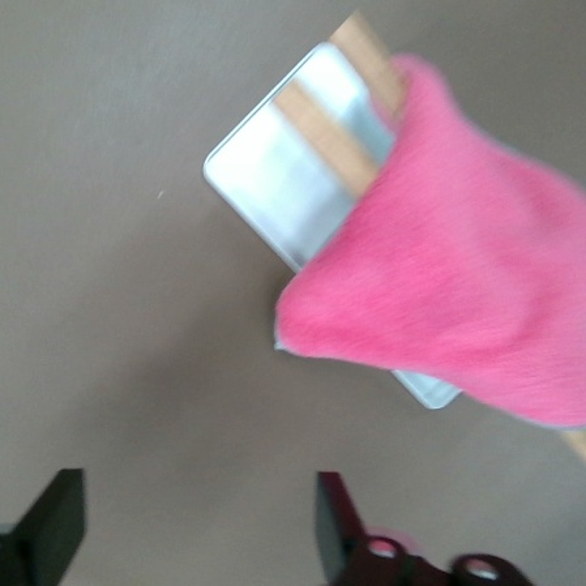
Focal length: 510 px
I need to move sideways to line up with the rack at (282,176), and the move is 40 mm to the right.
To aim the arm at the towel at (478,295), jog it 110 mm to the right and 60 mm up.
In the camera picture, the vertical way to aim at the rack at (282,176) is up.
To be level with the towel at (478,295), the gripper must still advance 48 mm.
